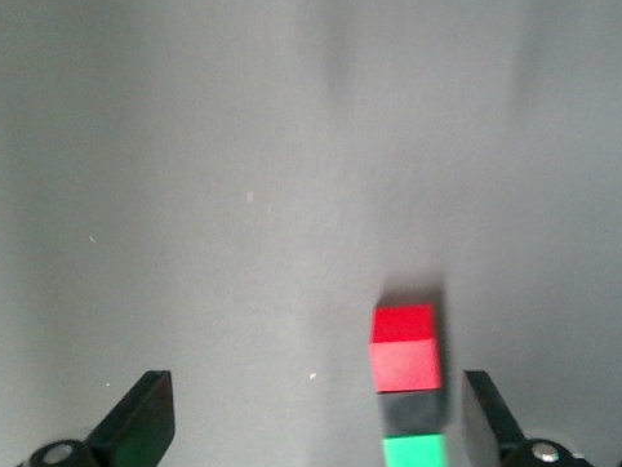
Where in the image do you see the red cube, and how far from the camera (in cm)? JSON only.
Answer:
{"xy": [404, 347], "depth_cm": 28.5}

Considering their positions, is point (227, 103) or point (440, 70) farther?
point (227, 103)

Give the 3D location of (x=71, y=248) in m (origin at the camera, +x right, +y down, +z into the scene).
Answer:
(-0.147, 0.009, 0.316)

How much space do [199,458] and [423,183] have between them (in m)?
0.26

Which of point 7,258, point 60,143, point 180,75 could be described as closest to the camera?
point 180,75

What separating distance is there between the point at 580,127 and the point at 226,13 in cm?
19.0

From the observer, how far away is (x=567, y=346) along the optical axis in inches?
11.65

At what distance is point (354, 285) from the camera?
300 mm

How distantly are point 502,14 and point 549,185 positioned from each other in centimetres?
9.2

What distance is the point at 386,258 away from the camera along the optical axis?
0.952 feet

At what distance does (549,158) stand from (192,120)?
7.57 inches

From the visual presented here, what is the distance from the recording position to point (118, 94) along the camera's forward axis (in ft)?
0.90

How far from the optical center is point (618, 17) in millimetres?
225

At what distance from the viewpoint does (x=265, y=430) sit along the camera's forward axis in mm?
352

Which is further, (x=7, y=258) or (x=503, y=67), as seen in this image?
(x=7, y=258)

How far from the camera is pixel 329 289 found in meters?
0.30

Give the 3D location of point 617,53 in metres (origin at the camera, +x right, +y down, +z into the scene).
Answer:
(0.150, -0.088, 0.231)

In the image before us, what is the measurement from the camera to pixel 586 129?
24.7cm
